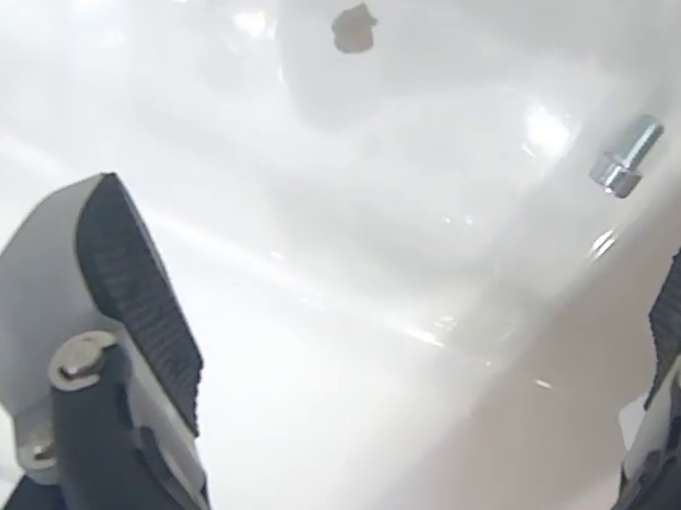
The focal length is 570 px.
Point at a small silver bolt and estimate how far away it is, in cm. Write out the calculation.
Location: (626, 157)
Opposite edges: (603, 190), (654, 119)
Apparent size = √((654 − 603)² + (190 − 119)²) = 87 px
True size ≈ 2.4 cm
Distance from the camera = focal length × true size ÷ apparent size = 570 × 2.4 ÷ 87 = 15.7 cm
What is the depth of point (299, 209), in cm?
18.5
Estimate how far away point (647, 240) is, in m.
0.169
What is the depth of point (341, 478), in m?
0.282
